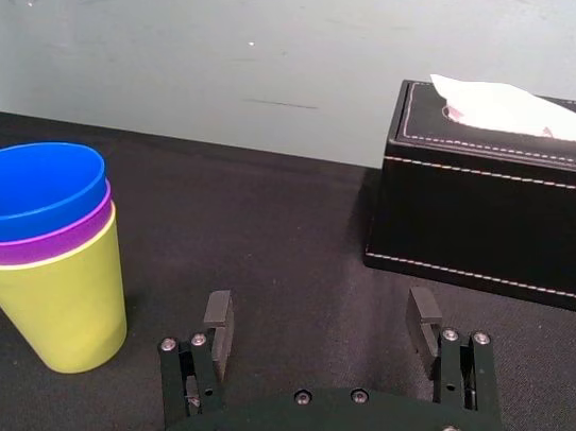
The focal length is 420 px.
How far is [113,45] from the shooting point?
27.95 inches

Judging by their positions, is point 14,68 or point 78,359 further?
point 14,68

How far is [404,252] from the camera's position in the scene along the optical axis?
275 millimetres

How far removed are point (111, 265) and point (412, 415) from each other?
14.6 cm

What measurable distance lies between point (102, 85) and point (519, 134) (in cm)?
72.3

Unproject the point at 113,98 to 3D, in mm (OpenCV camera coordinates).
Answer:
(-321, -216, 769)

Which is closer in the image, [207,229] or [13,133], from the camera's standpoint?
[207,229]

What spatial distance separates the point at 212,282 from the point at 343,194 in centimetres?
14.9

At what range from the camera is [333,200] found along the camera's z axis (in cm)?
36.0

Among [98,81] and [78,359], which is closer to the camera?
[78,359]

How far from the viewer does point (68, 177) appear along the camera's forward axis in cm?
20.2

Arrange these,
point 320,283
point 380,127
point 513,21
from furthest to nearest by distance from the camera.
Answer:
point 380,127 > point 513,21 > point 320,283

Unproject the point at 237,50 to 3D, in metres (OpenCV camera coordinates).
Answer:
(-0.078, -0.257, 0.650)

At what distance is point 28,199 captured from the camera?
0.661ft

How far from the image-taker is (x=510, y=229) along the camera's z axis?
244mm

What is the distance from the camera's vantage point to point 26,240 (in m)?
0.15

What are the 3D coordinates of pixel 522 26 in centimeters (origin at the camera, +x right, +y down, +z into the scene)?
(29.7, -24.1, 52.2)

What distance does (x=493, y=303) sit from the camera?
265 millimetres

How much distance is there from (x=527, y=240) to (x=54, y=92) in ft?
2.78

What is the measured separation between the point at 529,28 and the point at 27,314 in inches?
23.92

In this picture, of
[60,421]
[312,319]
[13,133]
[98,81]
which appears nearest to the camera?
[60,421]

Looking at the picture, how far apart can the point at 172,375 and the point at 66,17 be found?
0.76 metres

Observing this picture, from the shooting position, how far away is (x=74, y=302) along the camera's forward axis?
18.3cm
